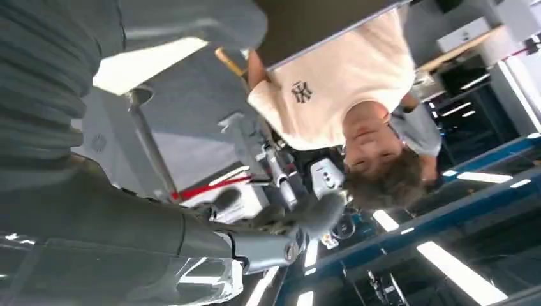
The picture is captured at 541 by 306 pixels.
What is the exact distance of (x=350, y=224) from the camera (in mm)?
2203

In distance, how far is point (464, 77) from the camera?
104.63 inches

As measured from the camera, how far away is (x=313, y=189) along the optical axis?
2111mm

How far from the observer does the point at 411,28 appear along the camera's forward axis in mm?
2786

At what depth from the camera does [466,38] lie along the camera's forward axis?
2.39m

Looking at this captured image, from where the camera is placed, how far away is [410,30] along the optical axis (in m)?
2.79

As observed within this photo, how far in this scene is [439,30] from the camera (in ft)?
8.57

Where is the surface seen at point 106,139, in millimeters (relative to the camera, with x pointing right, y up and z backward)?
(-847, 77, -1411)

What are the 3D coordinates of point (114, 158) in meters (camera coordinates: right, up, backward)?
(-0.793, -0.018, -1.393)

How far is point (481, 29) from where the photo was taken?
2333 millimetres

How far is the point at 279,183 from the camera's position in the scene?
84.83 inches
